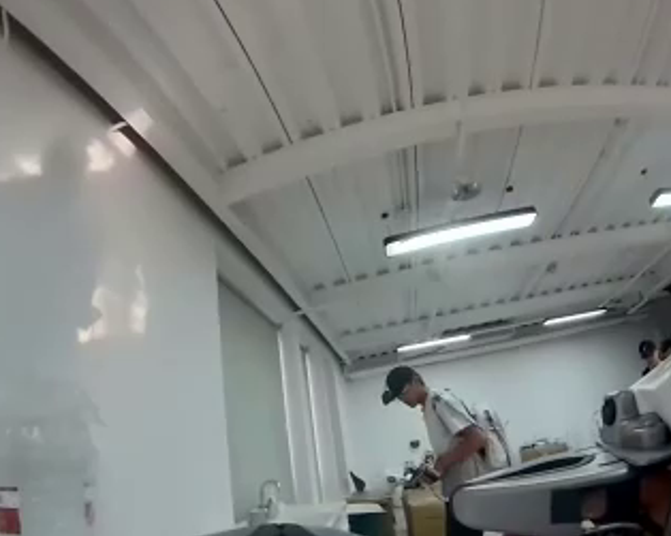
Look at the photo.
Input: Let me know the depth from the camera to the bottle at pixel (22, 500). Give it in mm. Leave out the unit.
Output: 312
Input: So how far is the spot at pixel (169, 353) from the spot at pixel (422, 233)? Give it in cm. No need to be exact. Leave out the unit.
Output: 181
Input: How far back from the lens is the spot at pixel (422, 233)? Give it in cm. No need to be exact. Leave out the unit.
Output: 234
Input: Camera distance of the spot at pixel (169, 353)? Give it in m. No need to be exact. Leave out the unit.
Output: 1.26
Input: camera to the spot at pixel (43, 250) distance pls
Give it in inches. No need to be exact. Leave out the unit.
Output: 31
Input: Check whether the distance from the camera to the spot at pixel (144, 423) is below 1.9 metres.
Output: Yes
